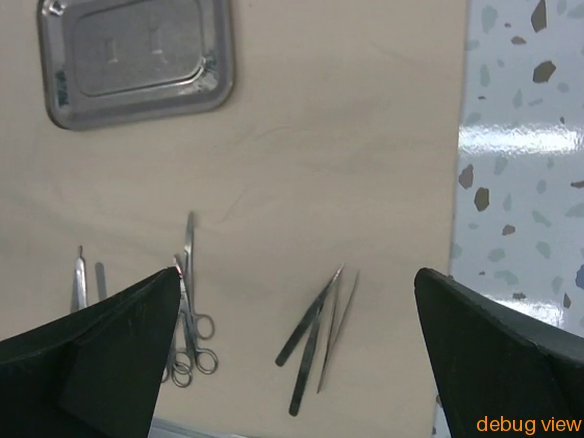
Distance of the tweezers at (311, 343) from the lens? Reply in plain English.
Approximately 404 millimeters.
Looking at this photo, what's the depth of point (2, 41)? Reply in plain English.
I'd estimate 511 millimeters.
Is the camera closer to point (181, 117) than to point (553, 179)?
No.
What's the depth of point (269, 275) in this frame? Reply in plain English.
Approximately 414 millimeters.
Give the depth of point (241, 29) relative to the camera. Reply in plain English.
Somewhere near 406 millimeters.
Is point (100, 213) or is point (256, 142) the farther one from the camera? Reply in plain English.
Point (100, 213) lies farther out.
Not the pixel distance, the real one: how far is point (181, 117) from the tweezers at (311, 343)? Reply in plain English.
Roughly 270 millimeters in a straight line.
